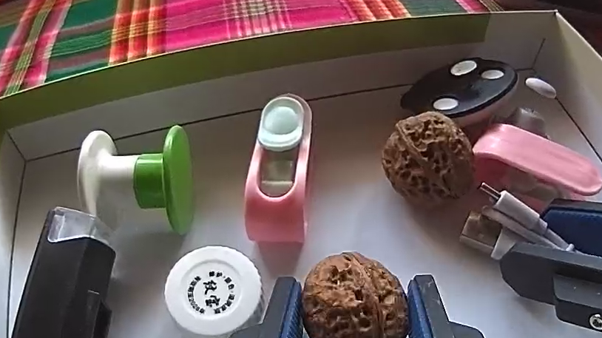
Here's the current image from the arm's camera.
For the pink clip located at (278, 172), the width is 18 mm.
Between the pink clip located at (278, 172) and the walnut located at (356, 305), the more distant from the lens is the pink clip.
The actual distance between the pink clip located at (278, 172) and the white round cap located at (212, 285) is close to 41 mm.
